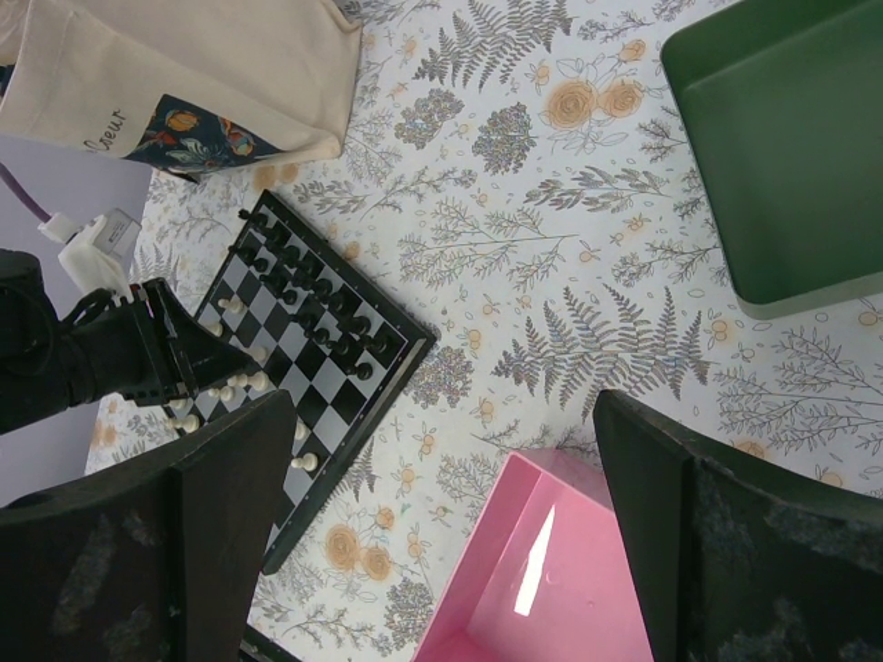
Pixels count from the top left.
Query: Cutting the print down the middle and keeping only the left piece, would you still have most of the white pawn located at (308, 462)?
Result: yes
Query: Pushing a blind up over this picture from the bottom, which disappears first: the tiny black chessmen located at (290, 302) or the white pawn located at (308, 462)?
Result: the white pawn
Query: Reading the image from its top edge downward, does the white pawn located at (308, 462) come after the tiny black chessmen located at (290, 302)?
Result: yes
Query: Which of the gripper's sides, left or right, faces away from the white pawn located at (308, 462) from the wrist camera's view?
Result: right
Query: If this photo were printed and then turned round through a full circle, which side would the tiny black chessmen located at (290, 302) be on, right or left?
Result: left
